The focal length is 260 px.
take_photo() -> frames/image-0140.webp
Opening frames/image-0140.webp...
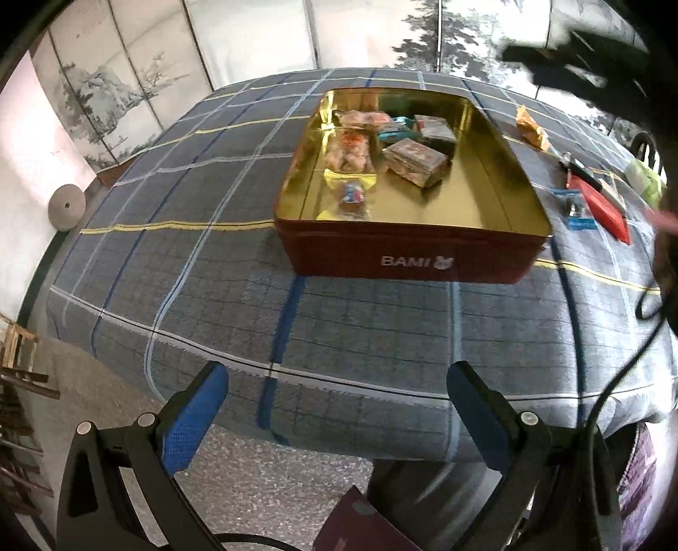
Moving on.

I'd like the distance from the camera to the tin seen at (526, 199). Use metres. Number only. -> 0.147
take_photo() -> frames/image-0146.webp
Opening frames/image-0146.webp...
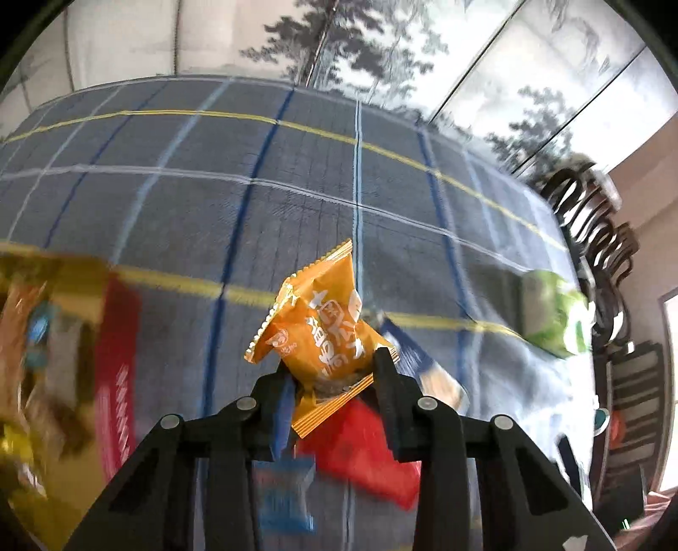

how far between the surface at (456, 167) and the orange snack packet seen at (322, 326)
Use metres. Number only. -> 0.375
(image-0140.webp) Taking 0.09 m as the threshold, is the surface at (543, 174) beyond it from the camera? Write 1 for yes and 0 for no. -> 1
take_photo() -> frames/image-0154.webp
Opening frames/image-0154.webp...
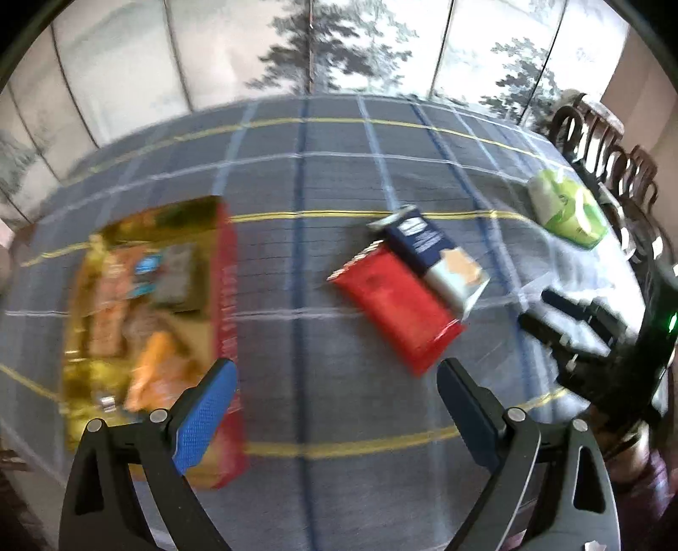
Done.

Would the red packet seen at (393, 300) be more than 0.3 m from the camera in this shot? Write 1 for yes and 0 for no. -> 0
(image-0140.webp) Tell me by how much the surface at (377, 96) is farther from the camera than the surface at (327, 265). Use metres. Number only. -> 0.085
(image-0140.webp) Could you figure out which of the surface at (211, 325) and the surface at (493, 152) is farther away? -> surface at (493, 152)
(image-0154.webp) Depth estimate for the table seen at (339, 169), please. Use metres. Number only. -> 0.296
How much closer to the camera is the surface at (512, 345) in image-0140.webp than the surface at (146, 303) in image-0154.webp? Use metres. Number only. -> 0.050
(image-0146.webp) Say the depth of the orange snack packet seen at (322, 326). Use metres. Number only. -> 0.103
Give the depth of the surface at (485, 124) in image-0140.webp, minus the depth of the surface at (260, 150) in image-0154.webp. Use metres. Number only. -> -0.119
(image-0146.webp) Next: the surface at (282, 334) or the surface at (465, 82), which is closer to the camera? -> surface at (282, 334)
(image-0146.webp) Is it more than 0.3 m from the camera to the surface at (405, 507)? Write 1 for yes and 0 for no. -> 0
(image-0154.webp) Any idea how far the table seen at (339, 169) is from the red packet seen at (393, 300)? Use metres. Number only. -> 0.185
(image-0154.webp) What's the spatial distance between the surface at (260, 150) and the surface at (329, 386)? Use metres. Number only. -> 0.308
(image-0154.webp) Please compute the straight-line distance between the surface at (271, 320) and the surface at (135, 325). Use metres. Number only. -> 0.125
